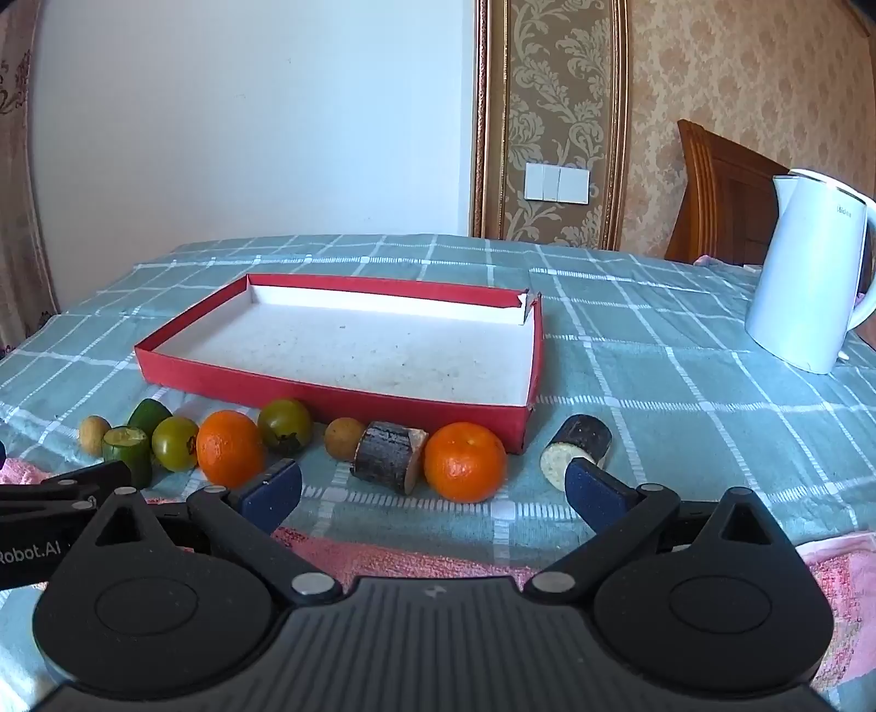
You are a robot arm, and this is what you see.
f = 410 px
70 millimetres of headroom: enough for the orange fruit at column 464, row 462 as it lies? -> Yes.
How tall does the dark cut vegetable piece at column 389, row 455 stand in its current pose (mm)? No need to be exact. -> Its top is 33 millimetres up.
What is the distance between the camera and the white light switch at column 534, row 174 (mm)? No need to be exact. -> 874 millimetres.
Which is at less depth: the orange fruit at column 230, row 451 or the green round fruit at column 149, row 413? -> The orange fruit is closer to the camera.
